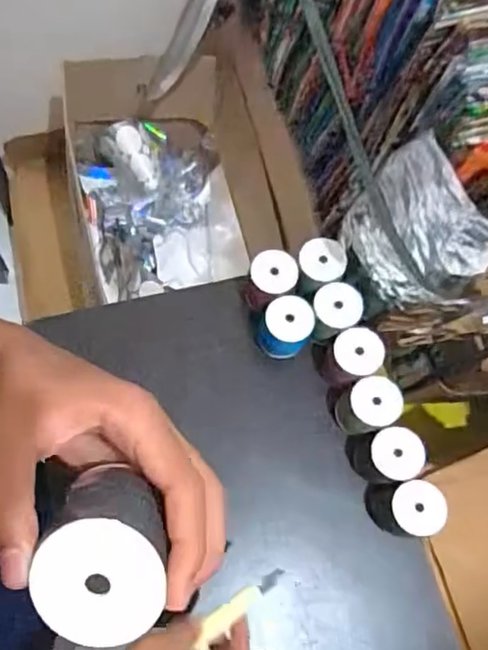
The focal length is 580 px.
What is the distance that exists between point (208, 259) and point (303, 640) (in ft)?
2.202

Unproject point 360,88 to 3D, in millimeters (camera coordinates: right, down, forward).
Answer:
(114, -247, 659)

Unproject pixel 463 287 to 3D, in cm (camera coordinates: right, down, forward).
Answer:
(20.2, -3.2, 59.8)

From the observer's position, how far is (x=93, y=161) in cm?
120.1

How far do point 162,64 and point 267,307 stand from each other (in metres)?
0.590

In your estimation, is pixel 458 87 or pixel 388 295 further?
pixel 388 295

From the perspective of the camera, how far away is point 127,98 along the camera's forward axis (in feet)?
3.588

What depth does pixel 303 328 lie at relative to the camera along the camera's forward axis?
680mm

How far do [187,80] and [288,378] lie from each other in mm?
633

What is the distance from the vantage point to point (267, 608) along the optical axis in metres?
0.621

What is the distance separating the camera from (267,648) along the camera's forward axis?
59.9 cm

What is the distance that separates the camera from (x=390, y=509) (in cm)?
62.0

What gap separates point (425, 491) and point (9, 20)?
3.155 feet

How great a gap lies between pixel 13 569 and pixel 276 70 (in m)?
0.767

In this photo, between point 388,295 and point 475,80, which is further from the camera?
point 388,295

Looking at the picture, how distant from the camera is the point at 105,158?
1198mm

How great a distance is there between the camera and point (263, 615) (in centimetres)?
61.5

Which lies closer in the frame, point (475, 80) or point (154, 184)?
point (475, 80)

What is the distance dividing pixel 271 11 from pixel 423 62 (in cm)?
38.6

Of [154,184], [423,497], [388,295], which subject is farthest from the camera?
[154,184]

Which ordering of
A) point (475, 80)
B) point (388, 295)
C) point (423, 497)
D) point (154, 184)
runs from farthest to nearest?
point (154, 184), point (388, 295), point (423, 497), point (475, 80)

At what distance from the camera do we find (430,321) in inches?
27.90

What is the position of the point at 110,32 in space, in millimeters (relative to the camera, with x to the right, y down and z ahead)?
(-234, -481, 979)
